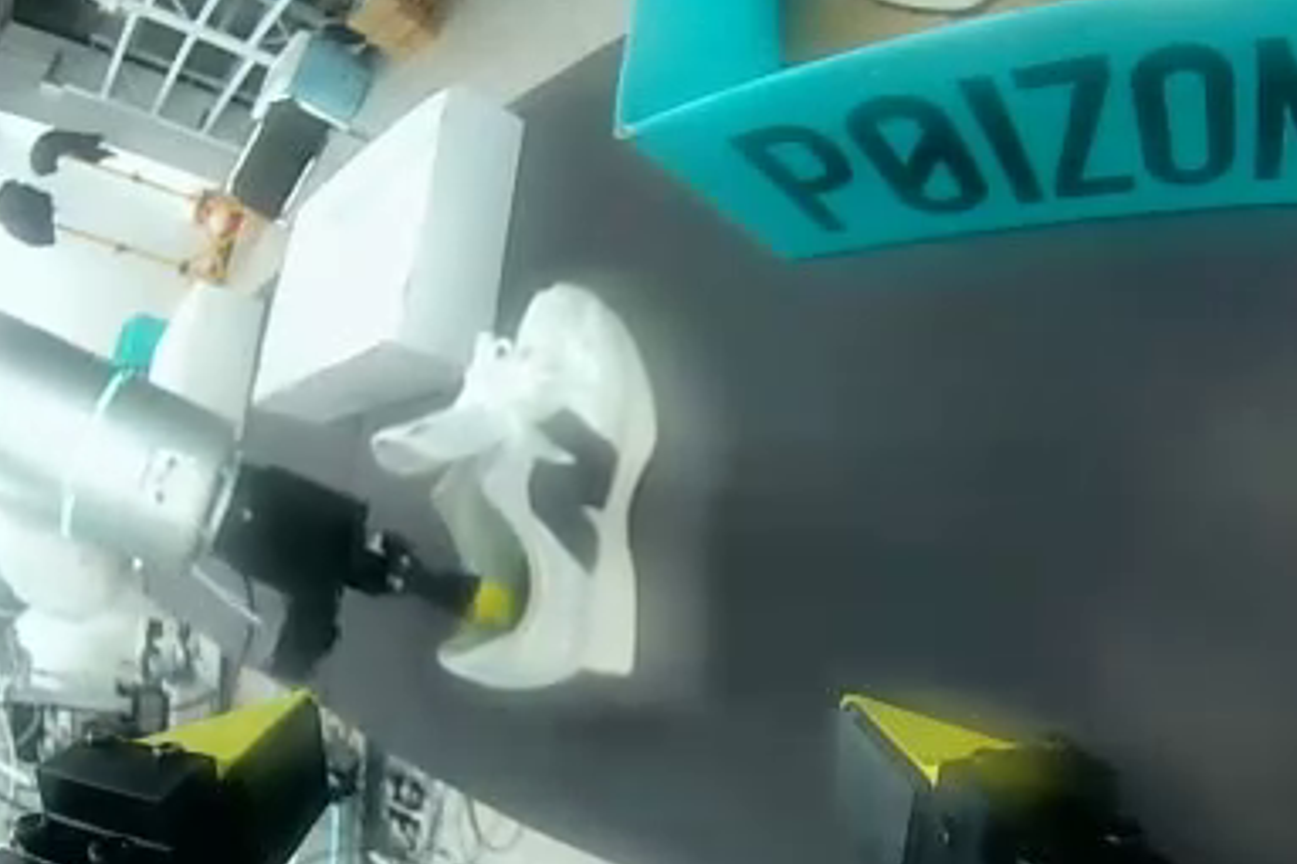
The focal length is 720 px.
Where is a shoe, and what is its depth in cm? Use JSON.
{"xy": [536, 455], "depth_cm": 44.8}
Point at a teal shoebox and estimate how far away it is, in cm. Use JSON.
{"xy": [1051, 99], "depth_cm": 22.6}
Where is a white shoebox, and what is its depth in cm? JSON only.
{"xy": [394, 252], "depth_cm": 62.4}
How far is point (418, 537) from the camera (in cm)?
67.7
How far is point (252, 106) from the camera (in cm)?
413.7
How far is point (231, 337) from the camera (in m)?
1.195
